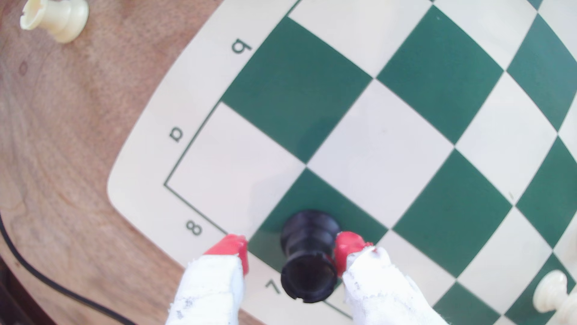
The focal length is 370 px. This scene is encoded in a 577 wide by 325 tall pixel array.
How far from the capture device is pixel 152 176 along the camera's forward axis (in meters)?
0.127

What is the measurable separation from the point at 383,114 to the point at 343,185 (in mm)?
27

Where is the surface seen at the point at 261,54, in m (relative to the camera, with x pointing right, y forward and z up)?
(-0.014, 0.118, 0.039)

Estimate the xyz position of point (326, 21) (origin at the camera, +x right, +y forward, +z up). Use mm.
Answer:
(8, 116, 50)

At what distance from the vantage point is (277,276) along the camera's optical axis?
0.132 m

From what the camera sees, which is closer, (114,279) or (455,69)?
(455,69)

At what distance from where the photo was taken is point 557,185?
0.121 m

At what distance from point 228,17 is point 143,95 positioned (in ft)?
0.139

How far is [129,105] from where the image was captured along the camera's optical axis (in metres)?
0.124

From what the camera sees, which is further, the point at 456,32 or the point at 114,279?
the point at 114,279

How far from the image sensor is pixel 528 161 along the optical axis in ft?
0.393

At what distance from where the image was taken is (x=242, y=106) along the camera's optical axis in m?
0.121

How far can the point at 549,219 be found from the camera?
123 mm

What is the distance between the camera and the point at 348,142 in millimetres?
122

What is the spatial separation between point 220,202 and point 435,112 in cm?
8.1

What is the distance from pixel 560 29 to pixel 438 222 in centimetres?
10.4

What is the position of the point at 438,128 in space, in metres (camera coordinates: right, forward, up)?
(0.046, 0.120, 0.014)

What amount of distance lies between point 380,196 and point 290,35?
62 millimetres

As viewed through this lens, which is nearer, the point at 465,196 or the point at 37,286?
the point at 465,196

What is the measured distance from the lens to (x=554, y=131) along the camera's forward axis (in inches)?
4.61

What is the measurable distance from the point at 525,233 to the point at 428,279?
0.047 m
